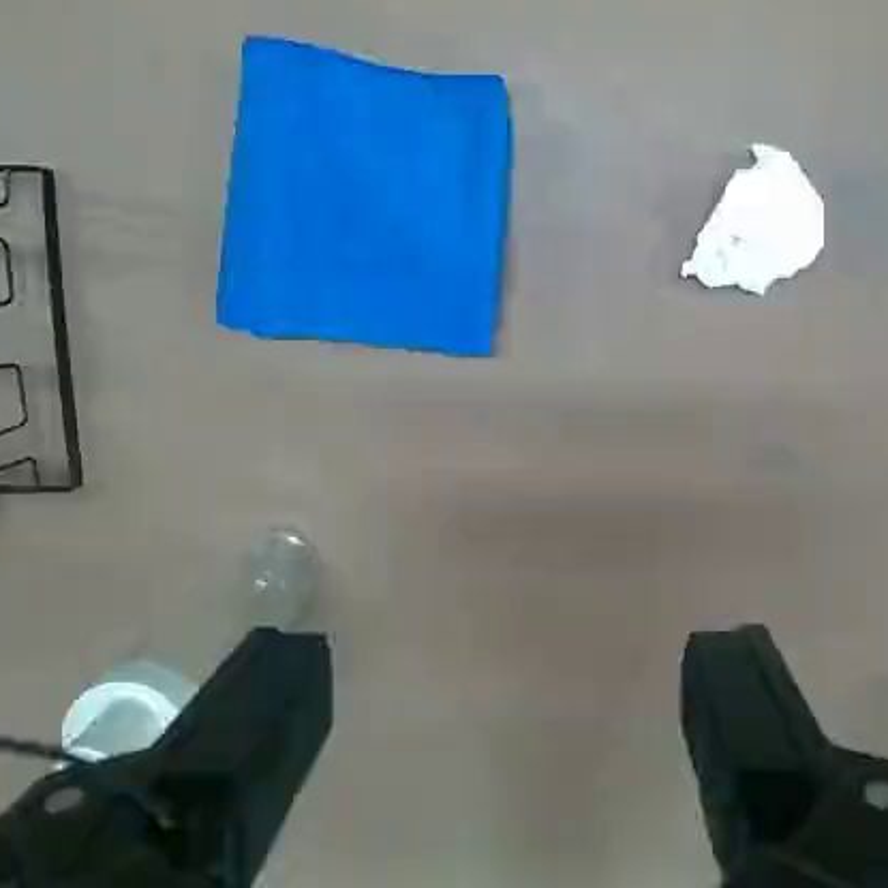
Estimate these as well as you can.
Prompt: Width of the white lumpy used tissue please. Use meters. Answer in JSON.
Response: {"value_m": 0.074}

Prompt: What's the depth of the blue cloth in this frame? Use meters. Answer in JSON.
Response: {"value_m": 0.535}

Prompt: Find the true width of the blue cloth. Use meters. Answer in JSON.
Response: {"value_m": 0.180}

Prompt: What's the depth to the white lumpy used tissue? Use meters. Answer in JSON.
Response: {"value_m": 0.545}

